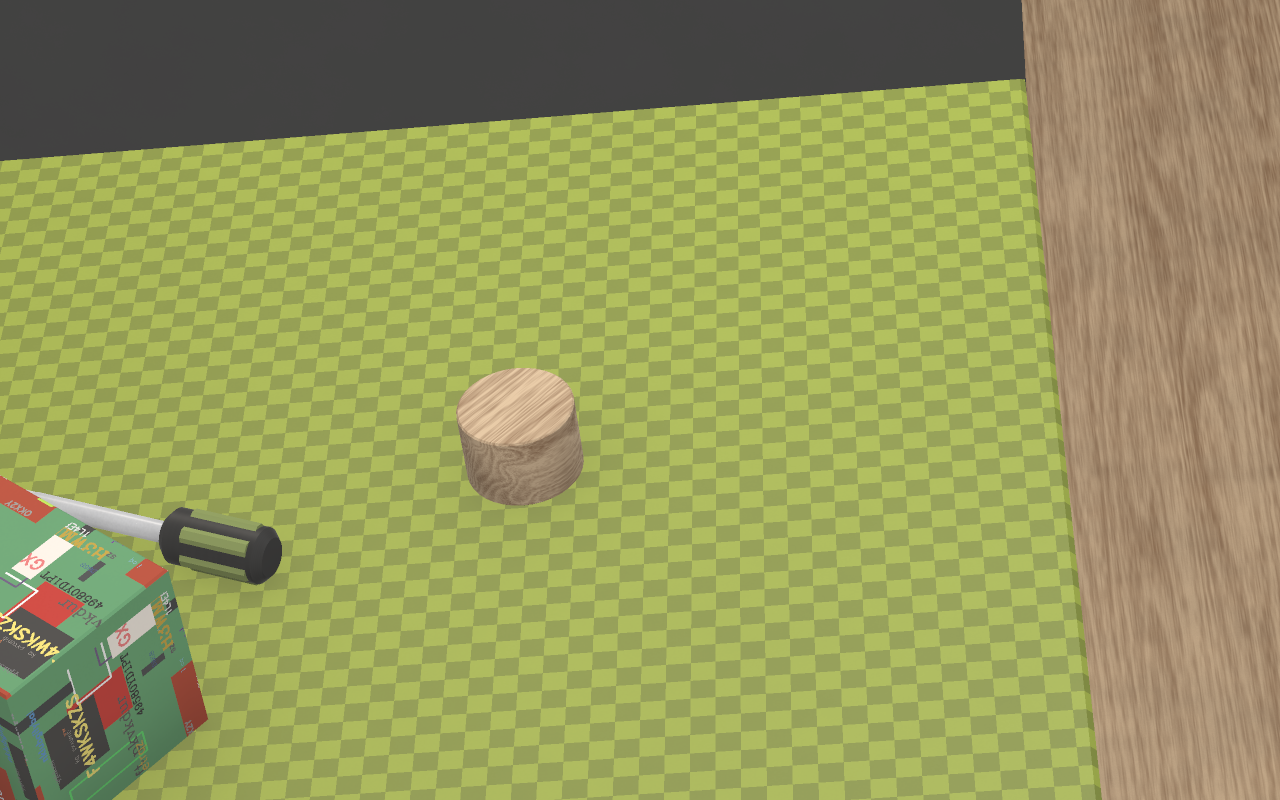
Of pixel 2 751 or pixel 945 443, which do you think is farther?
pixel 945 443

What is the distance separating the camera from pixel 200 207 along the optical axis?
4.660 ft

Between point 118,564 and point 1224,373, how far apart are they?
4.893 feet

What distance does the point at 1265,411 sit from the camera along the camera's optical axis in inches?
98.66

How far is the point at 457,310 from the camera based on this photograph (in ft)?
4.443

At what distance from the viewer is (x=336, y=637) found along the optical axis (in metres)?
1.229

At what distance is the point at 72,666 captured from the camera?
3.748ft

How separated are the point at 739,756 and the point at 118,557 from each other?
0.682ft

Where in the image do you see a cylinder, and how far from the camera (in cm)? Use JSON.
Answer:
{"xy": [520, 436], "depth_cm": 125.2}

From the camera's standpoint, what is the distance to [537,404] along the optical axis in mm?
1264

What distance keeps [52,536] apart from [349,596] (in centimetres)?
11.4

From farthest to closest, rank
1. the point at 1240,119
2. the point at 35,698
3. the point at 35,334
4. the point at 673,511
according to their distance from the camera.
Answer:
the point at 1240,119, the point at 35,334, the point at 673,511, the point at 35,698

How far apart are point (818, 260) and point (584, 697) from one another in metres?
0.233

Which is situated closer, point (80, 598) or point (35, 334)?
point (80, 598)

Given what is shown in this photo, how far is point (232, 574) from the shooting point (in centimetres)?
124.3

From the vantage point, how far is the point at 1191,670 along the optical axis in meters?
2.328

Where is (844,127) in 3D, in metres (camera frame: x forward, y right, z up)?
(1.413, 0.079, 0.105)

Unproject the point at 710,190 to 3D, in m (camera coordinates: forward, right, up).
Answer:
(1.392, 0.027, 0.080)
